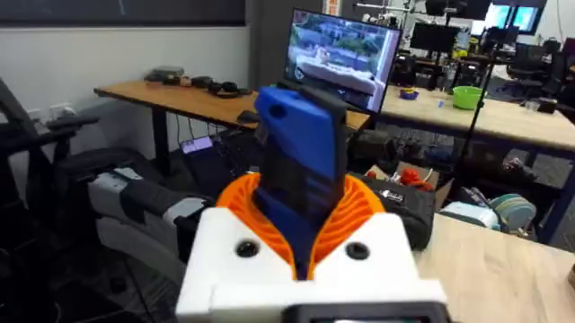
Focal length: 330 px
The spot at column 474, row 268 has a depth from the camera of 0.67 m.
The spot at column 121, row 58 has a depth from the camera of 2.26 m.
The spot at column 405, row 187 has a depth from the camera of 0.87 m.
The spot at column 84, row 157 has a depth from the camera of 1.60 m.
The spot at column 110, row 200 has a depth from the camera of 0.47 m.
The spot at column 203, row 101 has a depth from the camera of 1.96 m.
